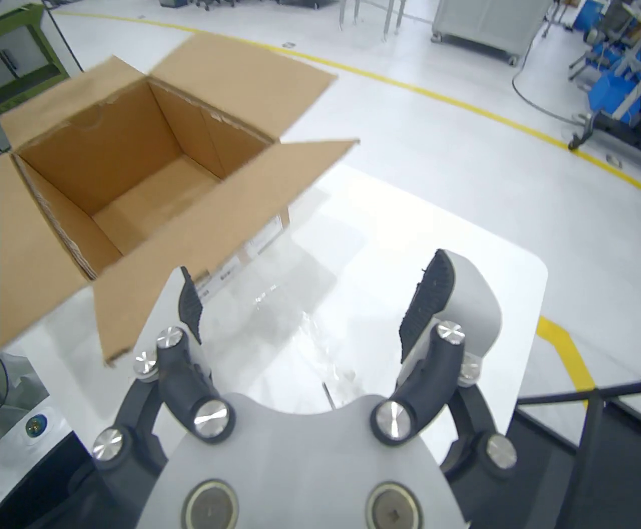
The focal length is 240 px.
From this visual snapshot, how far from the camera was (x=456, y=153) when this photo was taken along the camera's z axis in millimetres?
1450

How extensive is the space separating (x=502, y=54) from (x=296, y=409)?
11.643 feet

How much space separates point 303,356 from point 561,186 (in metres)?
1.948

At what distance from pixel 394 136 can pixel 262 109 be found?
1483 millimetres

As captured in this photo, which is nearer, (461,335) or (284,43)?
(461,335)

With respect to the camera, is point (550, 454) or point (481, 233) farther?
point (550, 454)

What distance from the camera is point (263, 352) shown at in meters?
0.320

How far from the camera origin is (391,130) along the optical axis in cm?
154.0

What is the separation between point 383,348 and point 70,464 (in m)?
0.711

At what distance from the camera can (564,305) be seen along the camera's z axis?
38.57 inches

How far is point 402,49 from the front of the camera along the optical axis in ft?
6.976

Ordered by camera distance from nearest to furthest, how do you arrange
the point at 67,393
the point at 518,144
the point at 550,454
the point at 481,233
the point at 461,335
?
the point at 461,335 < the point at 67,393 < the point at 481,233 < the point at 550,454 < the point at 518,144

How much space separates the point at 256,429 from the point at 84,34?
4.558 metres

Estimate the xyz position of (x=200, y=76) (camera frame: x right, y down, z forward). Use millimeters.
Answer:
(-162, -260, 336)

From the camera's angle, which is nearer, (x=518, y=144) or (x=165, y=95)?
(x=165, y=95)

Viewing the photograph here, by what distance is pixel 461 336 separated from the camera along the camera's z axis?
7.0cm

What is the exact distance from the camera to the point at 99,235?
36.3 centimetres

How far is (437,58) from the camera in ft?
6.727

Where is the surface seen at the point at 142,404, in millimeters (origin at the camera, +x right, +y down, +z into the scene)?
(-52, 46, 70)

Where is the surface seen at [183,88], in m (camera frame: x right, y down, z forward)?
(-0.185, -0.239, 0.332)

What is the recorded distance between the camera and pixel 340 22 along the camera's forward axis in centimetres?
232.5

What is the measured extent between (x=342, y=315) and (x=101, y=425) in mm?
338

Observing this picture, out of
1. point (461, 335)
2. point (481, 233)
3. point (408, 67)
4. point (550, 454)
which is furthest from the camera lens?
point (408, 67)
